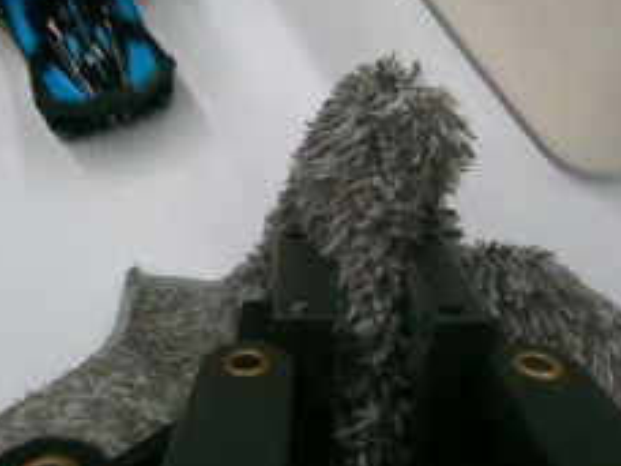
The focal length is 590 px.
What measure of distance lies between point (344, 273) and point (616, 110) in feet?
0.726

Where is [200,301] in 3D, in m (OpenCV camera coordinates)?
(-0.047, 0.029, 0.250)

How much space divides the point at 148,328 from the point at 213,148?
0.333ft

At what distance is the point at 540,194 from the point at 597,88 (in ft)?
0.198

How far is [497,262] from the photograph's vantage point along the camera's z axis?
10.9 centimetres

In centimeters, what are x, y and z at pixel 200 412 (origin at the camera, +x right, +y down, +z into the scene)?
(-1.2, 1.9, 6.2)

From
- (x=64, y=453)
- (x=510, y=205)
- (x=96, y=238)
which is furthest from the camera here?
(x=510, y=205)

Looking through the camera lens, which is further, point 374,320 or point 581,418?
point 374,320

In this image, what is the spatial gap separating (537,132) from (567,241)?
6.1 centimetres

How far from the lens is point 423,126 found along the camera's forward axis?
0.101 meters

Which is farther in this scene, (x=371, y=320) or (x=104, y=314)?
(x=104, y=314)

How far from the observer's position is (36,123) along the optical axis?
0.978 ft

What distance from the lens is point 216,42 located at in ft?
1.103

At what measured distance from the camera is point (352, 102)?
4.26 inches

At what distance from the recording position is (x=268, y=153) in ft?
0.986

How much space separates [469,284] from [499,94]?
0.276 metres

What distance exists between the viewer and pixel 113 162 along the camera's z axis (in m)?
0.290

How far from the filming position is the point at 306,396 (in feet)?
0.257

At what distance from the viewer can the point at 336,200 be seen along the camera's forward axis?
9.5cm

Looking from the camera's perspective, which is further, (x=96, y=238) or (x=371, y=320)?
(x=96, y=238)

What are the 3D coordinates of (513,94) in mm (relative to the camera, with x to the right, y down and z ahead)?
(107, -74, 315)

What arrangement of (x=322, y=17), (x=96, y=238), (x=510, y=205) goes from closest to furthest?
(x=96, y=238), (x=510, y=205), (x=322, y=17)
